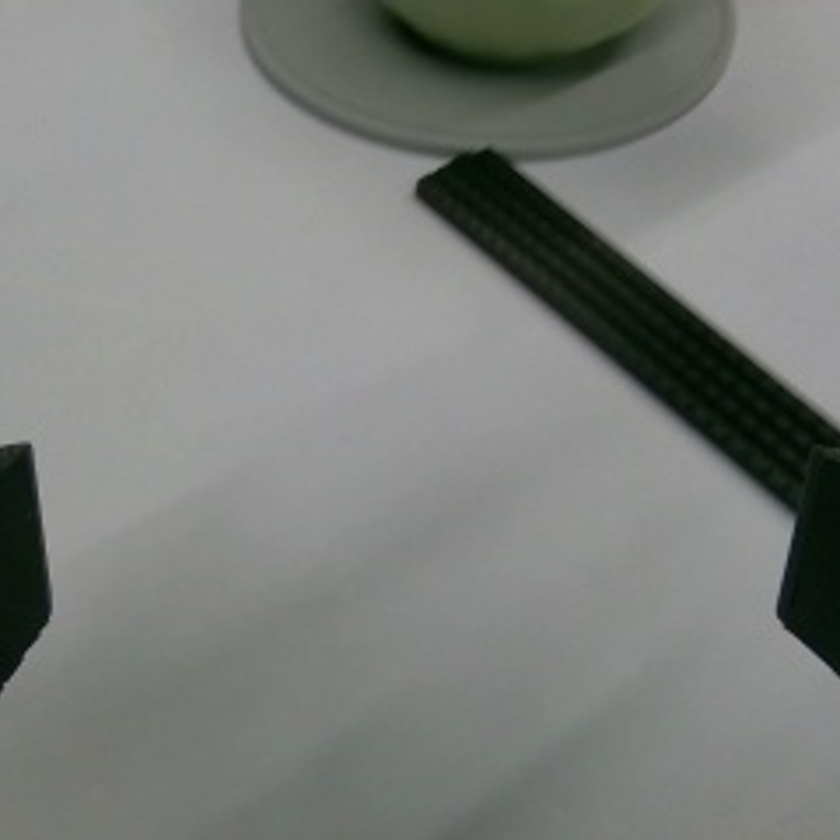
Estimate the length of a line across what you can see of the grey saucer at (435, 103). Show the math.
Physical span ≈ 13.3 cm
Edges: (271, 78), (719, 78)
Span in pixels = 719 − 271 = 448 px
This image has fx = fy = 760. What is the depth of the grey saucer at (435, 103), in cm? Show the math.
Depth = focal length × physical span / span in pixels = 760 × 13.3 / 448 = 22.6 cm
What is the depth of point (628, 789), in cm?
12.9
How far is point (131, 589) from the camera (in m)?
0.149
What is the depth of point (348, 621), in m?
0.145
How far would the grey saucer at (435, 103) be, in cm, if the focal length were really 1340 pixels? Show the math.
Depth = focal length × physical span / span in pixels = 1340 × 13.3 / 448 = 39.8 cm
